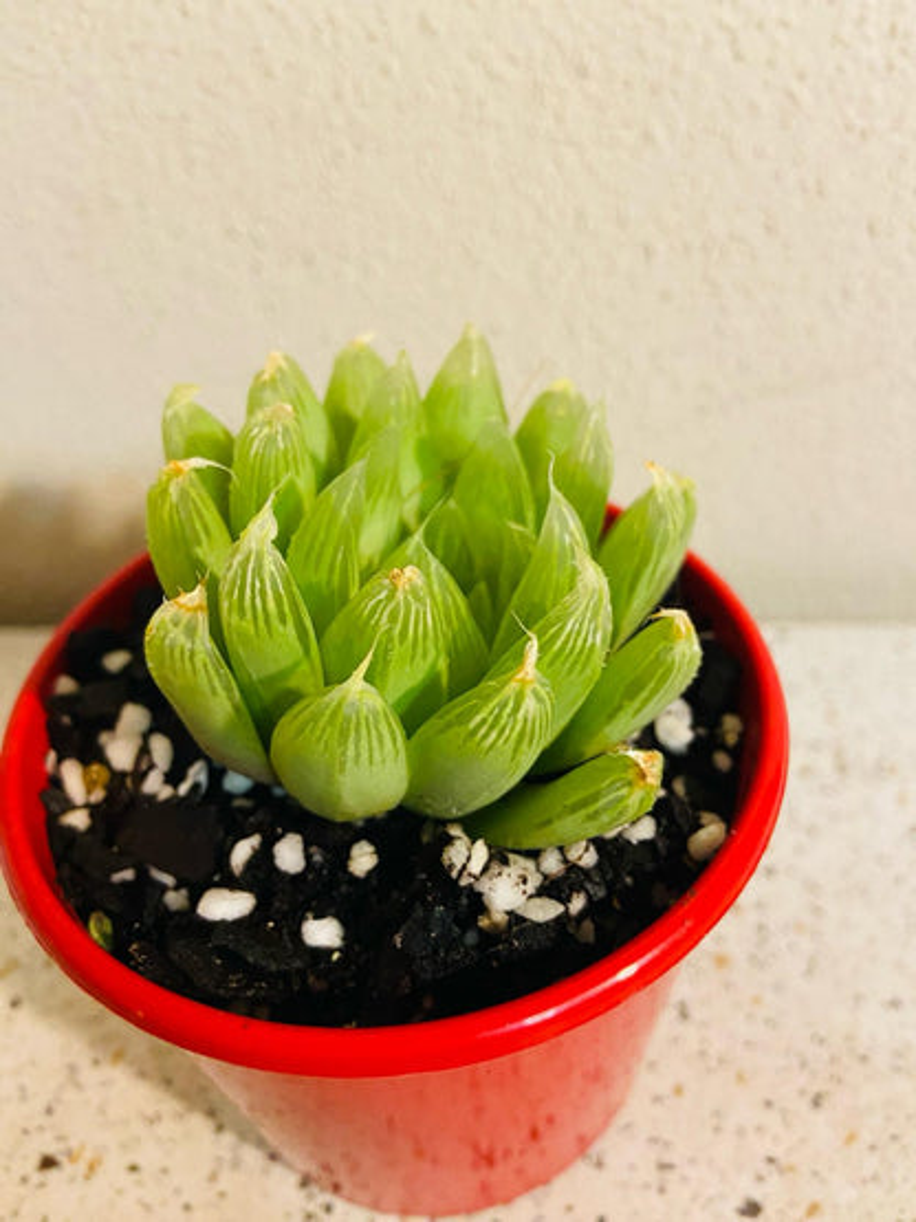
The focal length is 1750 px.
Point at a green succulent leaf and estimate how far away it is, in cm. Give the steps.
Pixel: (267, 626)
Opposite edges: (252, 520), (267, 740)
Span in the image = sqrt((267 - 252)^2 + (740 - 520)^2) = 221 px
Actual span ≈ 2.4 cm
Distance from the camera = focal length * actual span / span in the image = 1750 * 2.4 / 221 = 19.0 cm
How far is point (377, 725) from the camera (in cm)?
18.3
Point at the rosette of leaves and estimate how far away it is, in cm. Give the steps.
Pixel: (419, 595)
Opposite edges: (159, 481), (661, 705)
Span in the image = sqrt((661 - 159)^2 + (705 - 481)^2) = 550 px
Actual span ≈ 6.2 cm
Distance from the camera = focal length * actual span / span in the image = 1750 * 6.2 / 550 = 19.7 cm
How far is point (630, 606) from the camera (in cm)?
20.8
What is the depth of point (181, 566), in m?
0.203
